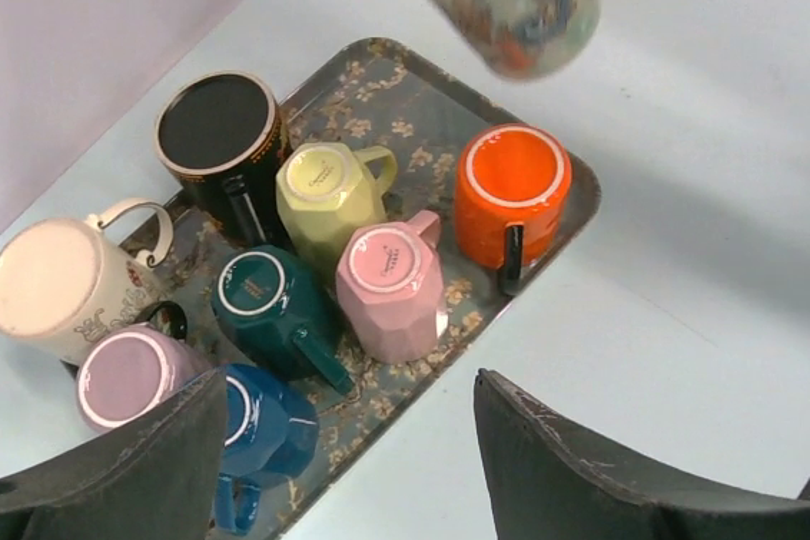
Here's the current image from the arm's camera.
**Question:** Could a small leftward step, from the camera's view, help line the gripper up with the orange mug near column 513, row 186? Return JSON.
**Answer:** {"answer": "no"}

**Question:** If this image were projected onto a thin translucent screen, which side of the cream mug near column 63, row 287 would the orange mug near column 513, row 186 seem to be on, right or left, to someone standing beside the projector? Return JSON.
**Answer:** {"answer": "right"}

**Question:** Assuming grippers parked at each side edge of the image and the closer one picks things up, will the right gripper pick up the dark mug near column 223, row 143? Return JSON.
**Answer:** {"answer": "no"}

**Question:** Scanning sideways across the image, starting from which edge, left or right, would the cream mug near column 63, row 287 turn up later? Return JSON.
**Answer:** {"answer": "right"}

**Question:** Plotting raw top-origin pixel (x, y) centers on a standard y-up chart, which point sits nearer the chart's top, the faceted pink mug near column 388, row 272 or the dark mug near column 223, row 143? Return JSON.
**Answer:** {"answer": "the faceted pink mug"}

**Question:** To drop the dark mug near column 223, row 143 out of the shot soonest, which way should the camera pan, right or left? Return JSON.
**Answer:** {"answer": "right"}

